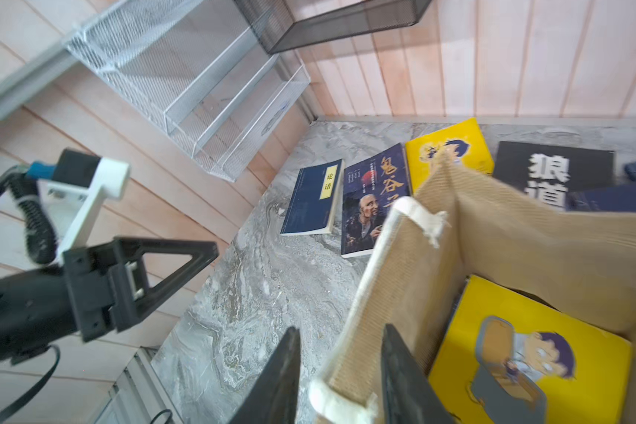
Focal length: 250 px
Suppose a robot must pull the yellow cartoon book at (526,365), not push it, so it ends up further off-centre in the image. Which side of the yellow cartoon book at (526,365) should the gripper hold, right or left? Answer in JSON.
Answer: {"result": "right"}
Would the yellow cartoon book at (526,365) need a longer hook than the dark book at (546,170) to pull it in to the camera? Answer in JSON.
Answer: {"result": "no"}
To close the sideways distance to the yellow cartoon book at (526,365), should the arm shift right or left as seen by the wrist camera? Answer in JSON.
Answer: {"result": "right"}
